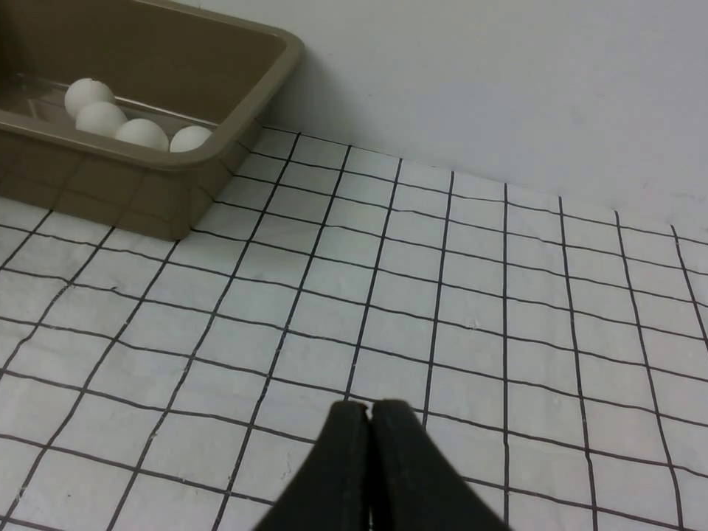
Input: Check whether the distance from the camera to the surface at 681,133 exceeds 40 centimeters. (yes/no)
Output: Yes
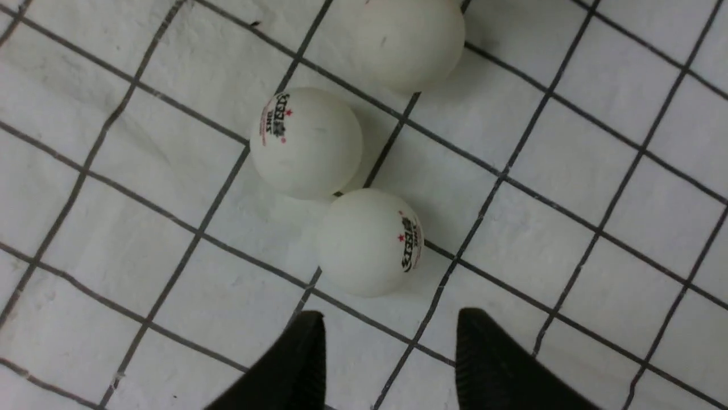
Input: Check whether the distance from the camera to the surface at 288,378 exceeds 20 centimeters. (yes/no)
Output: No
